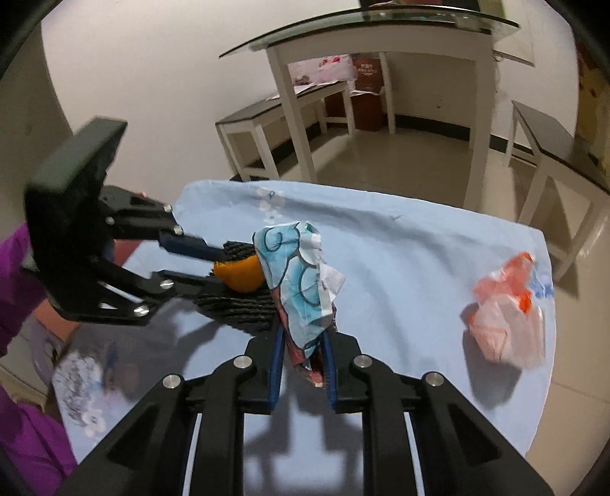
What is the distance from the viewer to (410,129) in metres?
1.434

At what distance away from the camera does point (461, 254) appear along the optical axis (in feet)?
0.532

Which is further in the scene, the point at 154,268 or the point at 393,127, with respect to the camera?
the point at 393,127

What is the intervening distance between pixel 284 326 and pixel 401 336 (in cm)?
9.2

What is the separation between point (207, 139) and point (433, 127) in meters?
1.491

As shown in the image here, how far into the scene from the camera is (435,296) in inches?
6.19

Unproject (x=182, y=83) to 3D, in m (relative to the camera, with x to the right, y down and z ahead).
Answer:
(-0.571, -0.828, 0.764)

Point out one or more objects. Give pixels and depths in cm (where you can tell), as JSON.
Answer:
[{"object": "crumpled pink-and-orange plastic bag", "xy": [503, 317]}, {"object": "mat", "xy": [244, 305], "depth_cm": 18.2}, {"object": "peel", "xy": [238, 277], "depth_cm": 17.3}, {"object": "crumpled blue-and-red wrapper", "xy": [301, 275], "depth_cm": 10.4}]

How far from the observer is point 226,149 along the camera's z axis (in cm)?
113.1

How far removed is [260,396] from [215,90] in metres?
1.321

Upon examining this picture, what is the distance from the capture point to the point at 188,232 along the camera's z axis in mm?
296

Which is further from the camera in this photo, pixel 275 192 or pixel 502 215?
pixel 502 215

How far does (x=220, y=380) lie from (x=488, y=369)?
161 mm

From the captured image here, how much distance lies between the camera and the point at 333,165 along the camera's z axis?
4.209 ft

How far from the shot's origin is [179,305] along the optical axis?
0.717 ft

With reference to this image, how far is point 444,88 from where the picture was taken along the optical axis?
40.90 inches

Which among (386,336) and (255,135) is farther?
(255,135)

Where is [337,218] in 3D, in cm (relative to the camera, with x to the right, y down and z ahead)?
(3.4, -4.1, 23.1)
